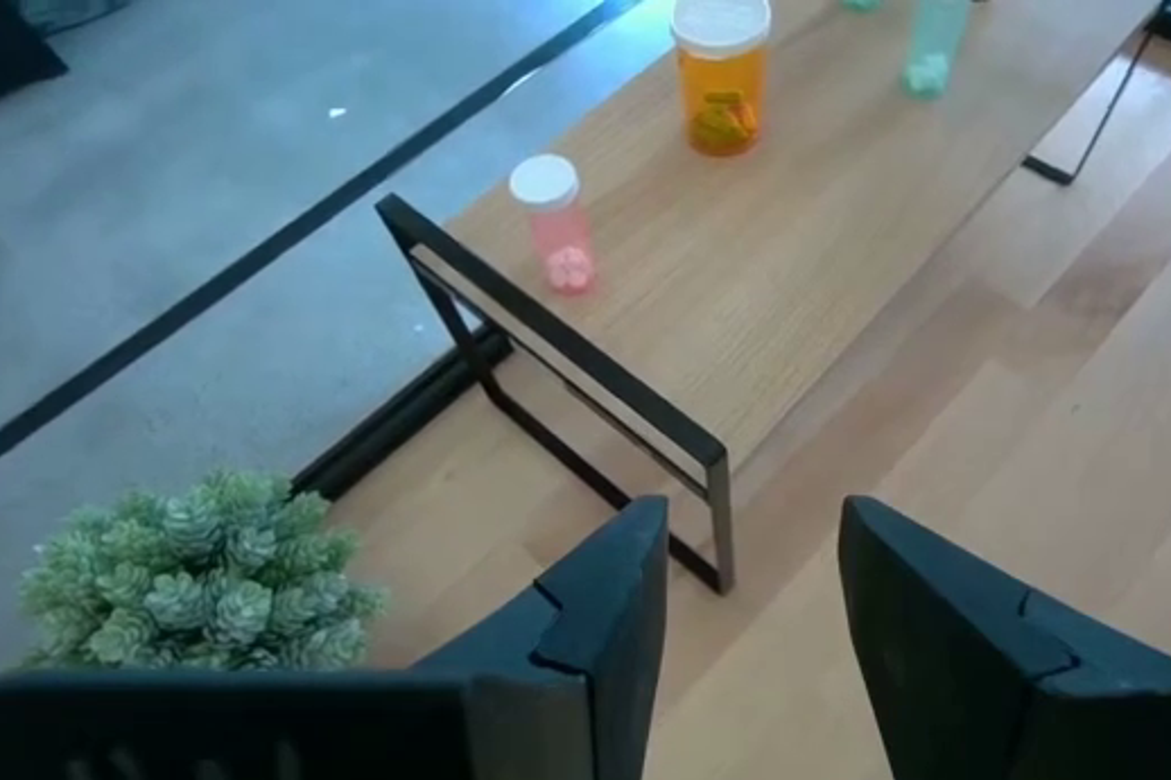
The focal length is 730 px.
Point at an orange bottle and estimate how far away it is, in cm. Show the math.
Location: (733, 55)
Endpoints: (681, 78), (762, 78)
Span in pixels = 762 - 681 = 81 px
Physical span ≈ 3.7 cm
Depth = focal length * physical span / span in pixels = 730 * 3.7 / 81 = 33.3 cm
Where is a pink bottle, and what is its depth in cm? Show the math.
Location: (543, 179)
Endpoints: (531, 235), (583, 213)
Span in pixels = sqrt((583 - 531)^2 + (235 - 213)^2) = 56 px
Physical span ≈ 2.3 cm
Depth = focal length * physical span / span in pixels = 730 * 2.3 / 56 = 30.0 cm
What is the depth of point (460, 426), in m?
0.47
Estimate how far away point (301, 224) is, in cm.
159.1
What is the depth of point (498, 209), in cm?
36.0
